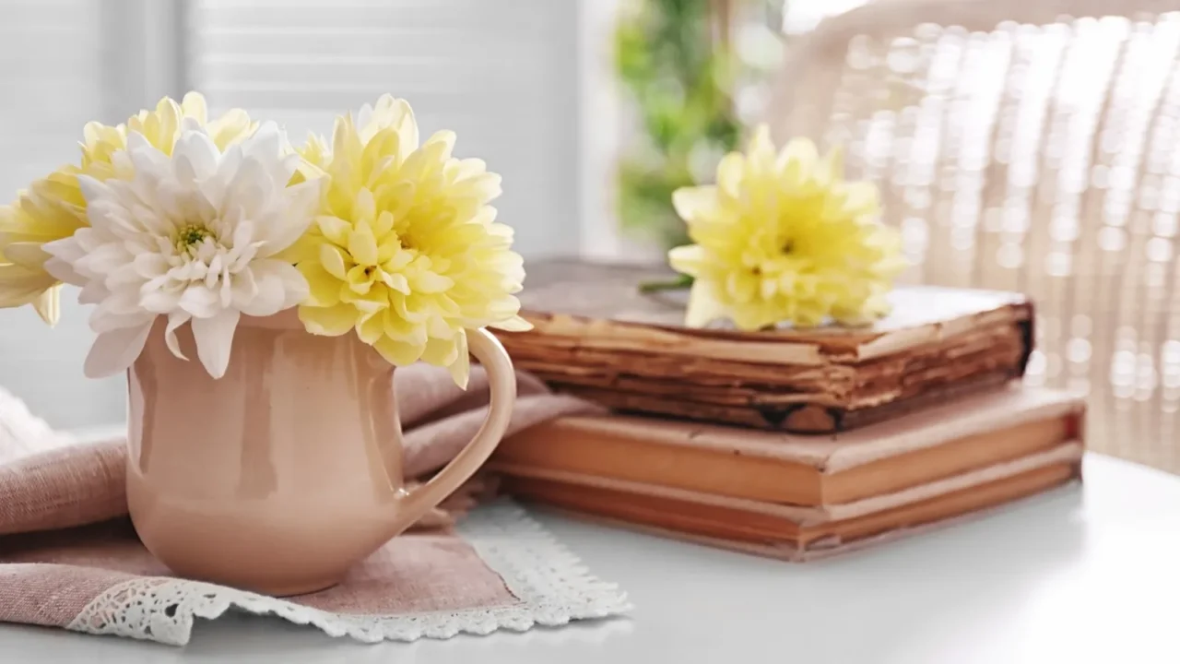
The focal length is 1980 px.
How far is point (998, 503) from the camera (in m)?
0.74
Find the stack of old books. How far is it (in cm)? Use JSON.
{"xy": [784, 415], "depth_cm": 69.2}
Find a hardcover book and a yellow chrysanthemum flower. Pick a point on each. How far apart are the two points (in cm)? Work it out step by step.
Hardcover book: pixel (801, 470), depth ≈ 66.4 cm
Yellow chrysanthemum flower: pixel (407, 243), depth ≈ 58.3 cm
Gap in the image plane ≈ 14.4 cm
Depth gap = 66.4 - 58.3 = 8.1 cm
Total distance = √(gap in the image plane² + depth gap²) = √(14.4² + 8.1²) = 16.5 cm
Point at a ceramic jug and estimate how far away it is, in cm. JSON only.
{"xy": [280, 455], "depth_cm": 59.1}
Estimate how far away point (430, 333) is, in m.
0.57
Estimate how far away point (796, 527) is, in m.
0.67
